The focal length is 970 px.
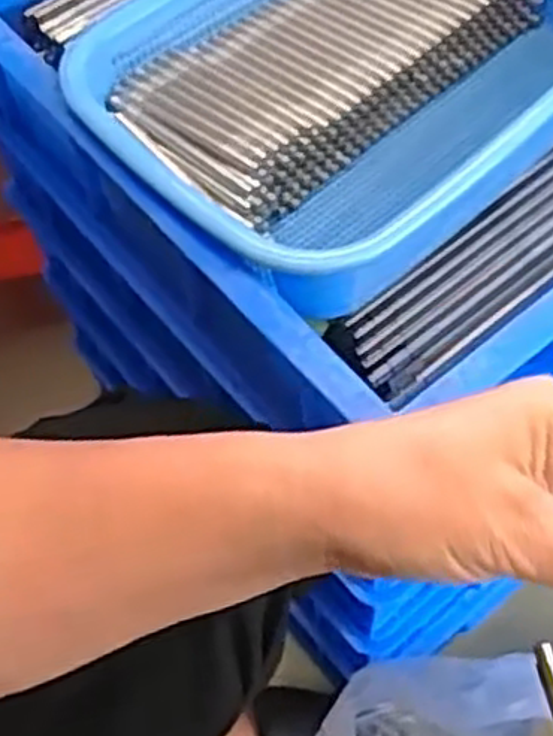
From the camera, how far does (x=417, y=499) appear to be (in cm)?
28.9

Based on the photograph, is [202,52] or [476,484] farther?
[202,52]

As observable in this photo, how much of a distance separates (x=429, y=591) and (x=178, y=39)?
377 millimetres

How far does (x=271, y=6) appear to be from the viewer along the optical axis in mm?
525

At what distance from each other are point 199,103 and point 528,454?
276 millimetres

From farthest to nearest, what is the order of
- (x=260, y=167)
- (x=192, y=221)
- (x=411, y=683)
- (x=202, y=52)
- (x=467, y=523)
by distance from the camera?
(x=411, y=683) > (x=202, y=52) > (x=260, y=167) > (x=192, y=221) > (x=467, y=523)

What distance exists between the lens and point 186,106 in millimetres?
479

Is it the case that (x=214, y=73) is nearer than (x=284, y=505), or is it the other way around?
(x=284, y=505)

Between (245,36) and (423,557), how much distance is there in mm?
332

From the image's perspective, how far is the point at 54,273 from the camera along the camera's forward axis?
2.590 feet

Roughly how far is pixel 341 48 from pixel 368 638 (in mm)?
364

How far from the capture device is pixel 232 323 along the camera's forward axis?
0.50 metres

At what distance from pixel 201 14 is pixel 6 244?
42.9cm

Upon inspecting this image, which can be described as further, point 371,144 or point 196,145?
point 371,144

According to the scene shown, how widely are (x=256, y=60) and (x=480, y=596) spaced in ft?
1.46

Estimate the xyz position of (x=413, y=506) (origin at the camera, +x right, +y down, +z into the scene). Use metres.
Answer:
(0.040, 0.041, 0.289)

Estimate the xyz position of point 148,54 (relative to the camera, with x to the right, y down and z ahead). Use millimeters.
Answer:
(-66, -162, 491)

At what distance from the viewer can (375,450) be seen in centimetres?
30.1

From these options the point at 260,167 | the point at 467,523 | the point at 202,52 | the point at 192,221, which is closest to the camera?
the point at 467,523

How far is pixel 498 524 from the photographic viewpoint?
0.28m

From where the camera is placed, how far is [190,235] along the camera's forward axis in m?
0.42

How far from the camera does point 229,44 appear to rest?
510 millimetres

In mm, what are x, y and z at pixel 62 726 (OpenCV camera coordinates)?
(-82, 136, 391)
